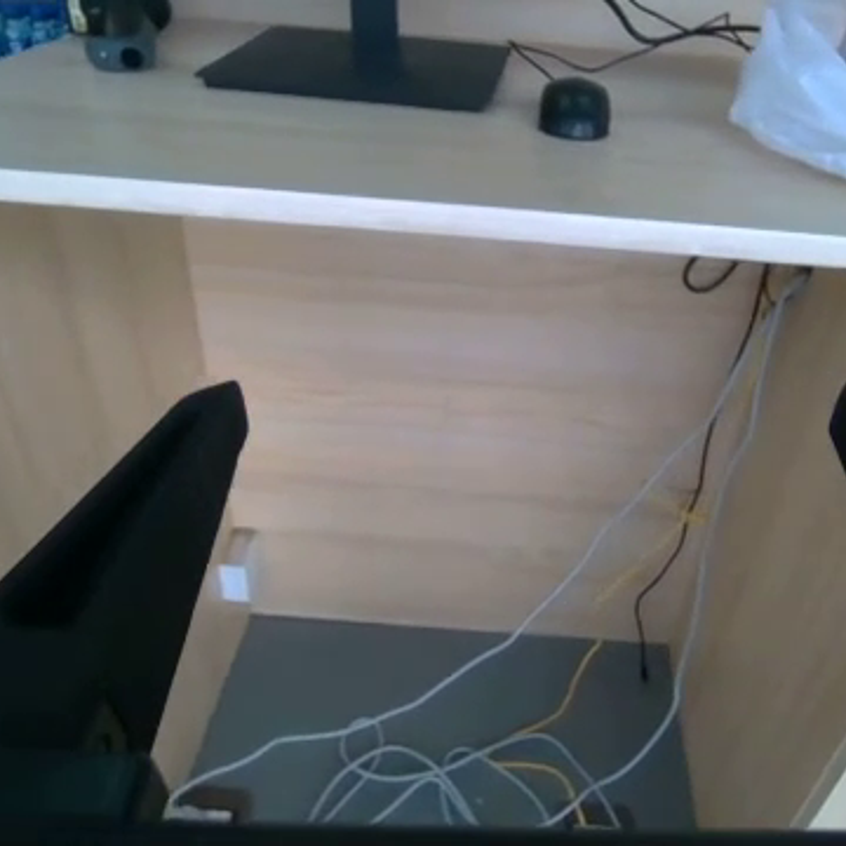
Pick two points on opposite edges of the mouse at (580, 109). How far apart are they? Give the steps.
Actual size ≈ 4.7 cm
Opposite edges: (541, 109), (609, 109)
Size in pixels = 609 − 541 = 68 px
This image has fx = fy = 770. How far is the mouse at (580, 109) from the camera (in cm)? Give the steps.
Distance = focal length × actual size / size in pixels = 770 × 4.7 / 68 = 53.2 cm
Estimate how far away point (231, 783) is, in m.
1.109
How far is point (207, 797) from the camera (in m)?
1.093
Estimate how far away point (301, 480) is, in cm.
113.1
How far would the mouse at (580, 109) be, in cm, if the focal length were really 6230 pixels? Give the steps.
Distance = focal length × actual size / size in pixels = 6230 × 4.7 / 68 = 430.6 cm
